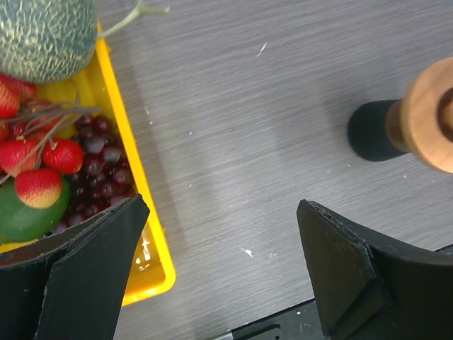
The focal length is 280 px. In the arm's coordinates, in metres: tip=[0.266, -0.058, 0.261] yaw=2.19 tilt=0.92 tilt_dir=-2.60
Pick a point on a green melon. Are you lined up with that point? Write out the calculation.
Green melon: at (24, 223)
Going straight down, the gripper lands at: (204, 191)
Error right in the picture ~ -0.185 m
Error up in the picture ~ -0.029 m
Picture right, in the arm's axes = (cos(yaw), sin(yaw)) = (cos(2.19), sin(2.19)) = (-0.580, 0.814)
Picture up, in the arm's axes = (-sin(yaw), cos(yaw)) = (-0.814, -0.580)
Move = error right * picture right + error up * picture up = -0.185 * (-0.580, 0.814) + (-0.029) * (-0.814, -0.580) = (0.131, -0.134) m
New position = tip + move = (0.266, -0.058) + (0.131, -0.134) = (0.397, -0.192) m
Distance to move = sqrt(0.131**2 + (-0.134)**2) = 0.187 m
Lined up (within 0.02 m)? 0.187 >= 0.02, so no
